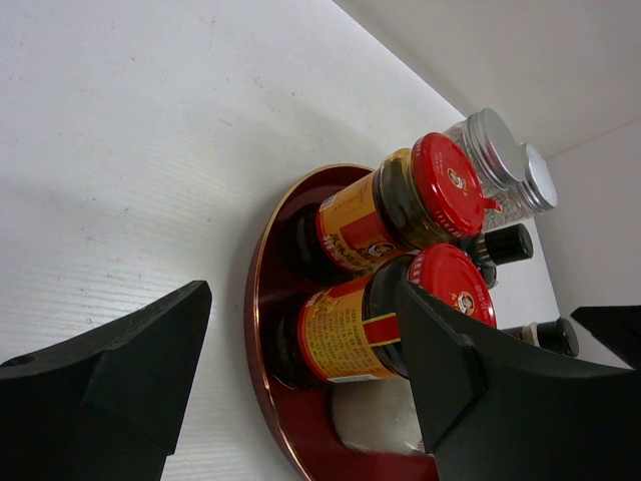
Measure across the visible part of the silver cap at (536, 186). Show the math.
True size ≈ 5.5 cm
Edge pixels: (521, 144), (545, 211)
Size in pixels = √((545 − 521)² + (211 − 144)²) = 71 px
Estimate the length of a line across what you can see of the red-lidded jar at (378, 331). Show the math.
True size ≈ 5.4 cm
Edge pixels: (356, 280), (398, 375)
Size in pixels = √((398 − 356)² + (375 − 280)²) = 104 px
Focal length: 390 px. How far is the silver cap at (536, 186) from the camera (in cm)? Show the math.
Depth = focal length × true size / size in pixels = 390 × 5.5 / 71 = 30.2 cm
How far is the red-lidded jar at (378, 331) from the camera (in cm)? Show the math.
Depth = focal length × true size / size in pixels = 390 × 5.4 / 104 = 20.2 cm
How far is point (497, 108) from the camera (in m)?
0.717
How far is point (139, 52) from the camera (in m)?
0.275
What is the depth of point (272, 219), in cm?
27.4
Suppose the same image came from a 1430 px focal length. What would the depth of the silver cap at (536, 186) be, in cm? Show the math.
Depth = focal length × true size / size in pixels = 1430 × 5.5 / 71 = 110.8 cm
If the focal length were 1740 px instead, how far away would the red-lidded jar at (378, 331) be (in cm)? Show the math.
Depth = focal length × true size / size in pixels = 1740 × 5.4 / 104 = 90.3 cm
